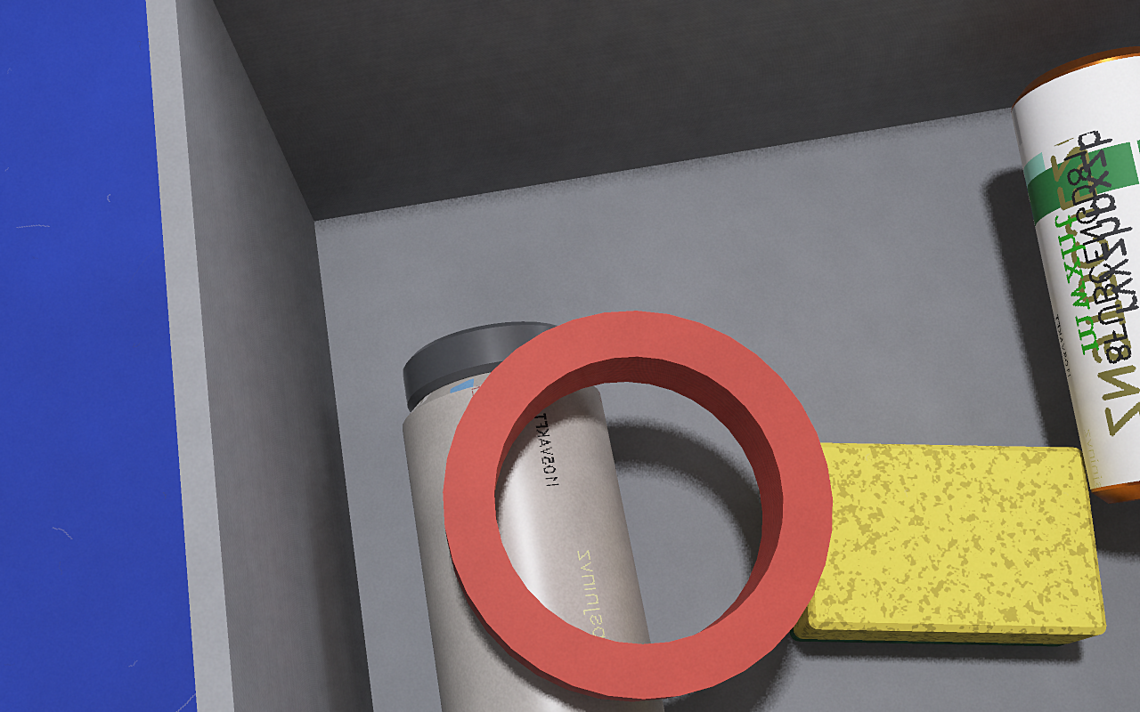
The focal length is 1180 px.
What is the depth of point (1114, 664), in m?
0.378
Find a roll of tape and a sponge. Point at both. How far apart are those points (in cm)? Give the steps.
Roll of tape: at (736, 404), depth ~ 32.1 cm
Sponge: at (956, 547), depth ~ 35.6 cm
Difference across the image ~ 8.4 cm
Depth difference = 35.6 - 32.1 = 3.5 cm
Distance = sqrt(difference across the image**2 + depth difference**2) = sqrt(8.4**2 + 3.5**2) = 9.1 cm
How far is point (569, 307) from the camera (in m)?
0.420
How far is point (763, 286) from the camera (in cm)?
42.3
